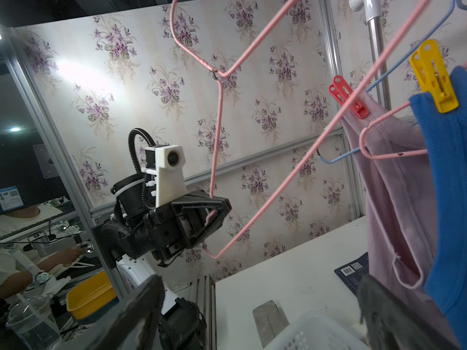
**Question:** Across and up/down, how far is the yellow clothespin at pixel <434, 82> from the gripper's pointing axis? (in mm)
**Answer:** Go 142 mm to the right and 79 mm up.

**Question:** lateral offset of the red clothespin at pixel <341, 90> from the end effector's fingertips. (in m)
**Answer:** It's 0.09 m to the right.

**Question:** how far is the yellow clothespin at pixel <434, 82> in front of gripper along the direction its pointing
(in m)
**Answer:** It's 0.11 m.

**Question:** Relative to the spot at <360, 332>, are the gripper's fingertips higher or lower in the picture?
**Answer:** In the picture, the gripper's fingertips appear higher than the spot at <360, 332>.

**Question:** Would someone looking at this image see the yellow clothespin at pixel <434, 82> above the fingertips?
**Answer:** Yes.

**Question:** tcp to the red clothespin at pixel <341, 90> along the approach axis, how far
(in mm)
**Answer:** Still 185 mm.

